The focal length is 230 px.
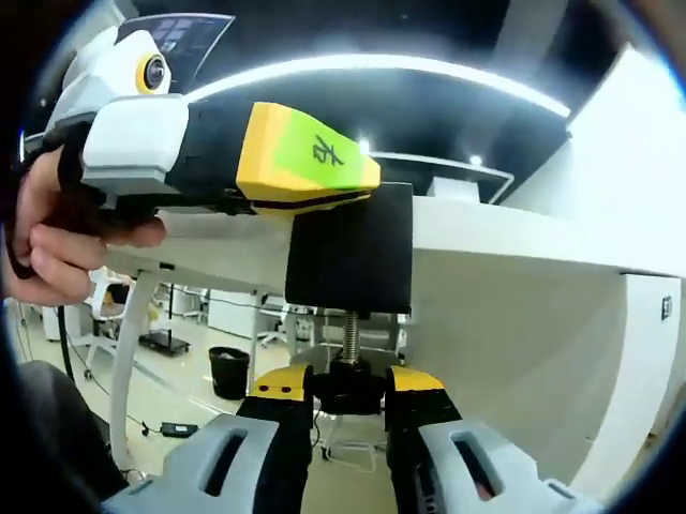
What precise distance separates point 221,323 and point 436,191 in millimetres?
3654

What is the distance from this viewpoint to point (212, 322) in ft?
8.68

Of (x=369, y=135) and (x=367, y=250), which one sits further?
(x=369, y=135)

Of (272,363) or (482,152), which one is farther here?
(482,152)

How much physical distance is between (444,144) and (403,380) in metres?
3.39

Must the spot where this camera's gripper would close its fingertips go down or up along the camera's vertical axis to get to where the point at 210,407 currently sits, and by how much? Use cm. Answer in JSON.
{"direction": "down", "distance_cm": 75.6}

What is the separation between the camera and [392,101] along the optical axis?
2185 mm

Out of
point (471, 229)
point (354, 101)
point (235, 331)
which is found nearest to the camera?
point (471, 229)

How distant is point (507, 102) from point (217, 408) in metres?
3.81

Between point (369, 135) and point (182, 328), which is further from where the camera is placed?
point (369, 135)

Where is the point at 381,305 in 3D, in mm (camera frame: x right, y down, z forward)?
(10, 18, 82)

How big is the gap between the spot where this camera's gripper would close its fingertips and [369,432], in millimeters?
1117

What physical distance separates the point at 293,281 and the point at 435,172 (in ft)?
12.22

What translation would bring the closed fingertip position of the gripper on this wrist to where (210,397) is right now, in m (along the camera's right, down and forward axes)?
(-0.840, 0.765, 0.799)

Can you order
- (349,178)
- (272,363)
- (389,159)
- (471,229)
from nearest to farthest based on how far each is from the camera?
(349,178), (471,229), (272,363), (389,159)

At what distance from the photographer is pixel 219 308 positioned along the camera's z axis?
2664 mm

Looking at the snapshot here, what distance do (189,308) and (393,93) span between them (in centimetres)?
413.3

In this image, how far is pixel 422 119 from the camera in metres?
2.40

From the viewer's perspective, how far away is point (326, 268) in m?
0.09

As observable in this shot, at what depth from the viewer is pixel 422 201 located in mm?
92

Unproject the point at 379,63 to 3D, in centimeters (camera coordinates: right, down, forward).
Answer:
(22.9, -166.2, 140.2)

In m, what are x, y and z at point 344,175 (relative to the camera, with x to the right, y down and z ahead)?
(-0.003, -0.025, 0.066)

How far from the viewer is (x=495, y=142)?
2.45m

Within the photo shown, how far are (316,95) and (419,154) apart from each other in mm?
1727

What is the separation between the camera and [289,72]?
59.21 inches

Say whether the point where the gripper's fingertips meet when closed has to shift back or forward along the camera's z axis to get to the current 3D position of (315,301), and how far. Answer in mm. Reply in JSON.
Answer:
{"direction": "back", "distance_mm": 44}

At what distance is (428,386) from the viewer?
7.9cm
